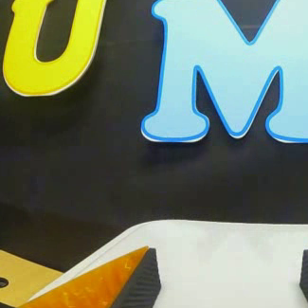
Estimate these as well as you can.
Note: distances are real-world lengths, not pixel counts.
- How much distance lies between the spot at [25, 165] and the spot at [131, 64], point to point? Roughly is fine.
- 33 cm
- The spot at [250, 7] closer than 100 cm to the lens?
- yes
- how far apart the spot at [275, 133] and the spot at [88, 14]
Roughly is fine.
- 43 cm
